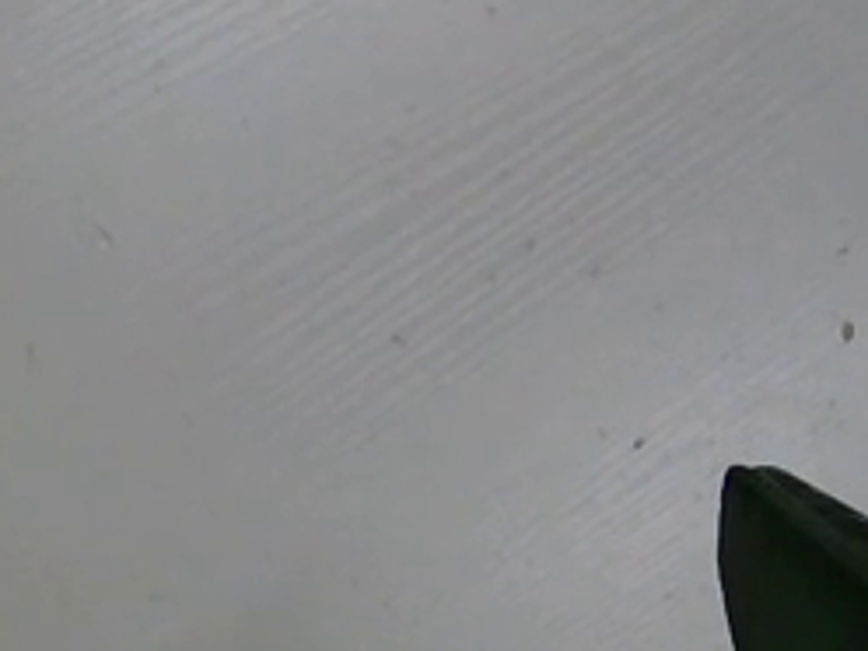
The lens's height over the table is thirty-four centimetres.
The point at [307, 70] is zero centimetres above the table.
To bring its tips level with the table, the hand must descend twenty centimetres.
